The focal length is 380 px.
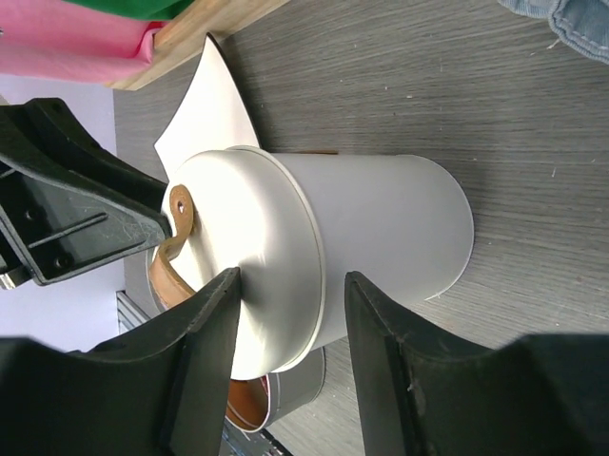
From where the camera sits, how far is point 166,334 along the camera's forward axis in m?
0.081

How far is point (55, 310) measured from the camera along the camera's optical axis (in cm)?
80.3

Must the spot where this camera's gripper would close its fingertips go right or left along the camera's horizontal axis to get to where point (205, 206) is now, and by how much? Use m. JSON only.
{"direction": "left", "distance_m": 0.039}

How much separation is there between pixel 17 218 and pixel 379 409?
0.655 ft

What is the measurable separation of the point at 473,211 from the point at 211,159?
0.161 m

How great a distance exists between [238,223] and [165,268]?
0.122ft

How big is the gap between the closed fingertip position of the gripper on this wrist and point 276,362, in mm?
37

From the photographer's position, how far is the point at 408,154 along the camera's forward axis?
0.258 m

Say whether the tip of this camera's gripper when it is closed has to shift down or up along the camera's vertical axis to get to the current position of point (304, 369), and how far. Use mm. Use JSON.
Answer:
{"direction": "down", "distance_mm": 106}

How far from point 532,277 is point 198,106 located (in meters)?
0.390

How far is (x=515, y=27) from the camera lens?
0.200m

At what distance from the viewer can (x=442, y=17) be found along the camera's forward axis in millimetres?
229

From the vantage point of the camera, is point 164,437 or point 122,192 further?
point 122,192

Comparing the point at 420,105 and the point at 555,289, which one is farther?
the point at 420,105

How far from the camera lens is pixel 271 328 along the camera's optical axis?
14.4 centimetres

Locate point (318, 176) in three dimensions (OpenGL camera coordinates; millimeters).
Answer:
(8, 25, -168)

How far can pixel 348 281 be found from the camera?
13.9 cm

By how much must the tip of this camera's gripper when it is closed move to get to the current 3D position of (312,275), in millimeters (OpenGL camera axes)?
(7, 1, 2)

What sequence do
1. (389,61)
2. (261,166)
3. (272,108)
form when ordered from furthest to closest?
(272,108)
(389,61)
(261,166)

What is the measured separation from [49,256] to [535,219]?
0.266 meters

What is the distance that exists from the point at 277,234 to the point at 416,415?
0.089m

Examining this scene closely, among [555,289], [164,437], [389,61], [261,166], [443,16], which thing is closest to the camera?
[164,437]

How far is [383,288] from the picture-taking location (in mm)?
178

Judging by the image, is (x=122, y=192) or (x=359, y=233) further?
(x=122, y=192)

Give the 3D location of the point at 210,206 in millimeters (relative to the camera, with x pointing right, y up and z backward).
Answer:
(-38, 11, -160)

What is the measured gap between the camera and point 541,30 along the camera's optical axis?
0.191m

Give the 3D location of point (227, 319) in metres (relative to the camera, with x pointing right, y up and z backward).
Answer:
(-0.022, -0.027, -0.117)
